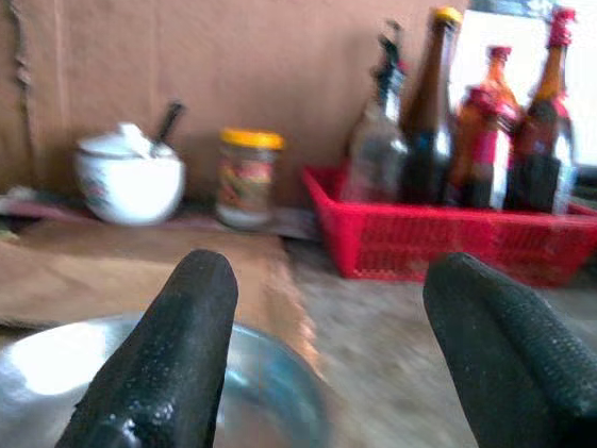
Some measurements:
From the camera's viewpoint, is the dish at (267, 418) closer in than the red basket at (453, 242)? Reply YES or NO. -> YES
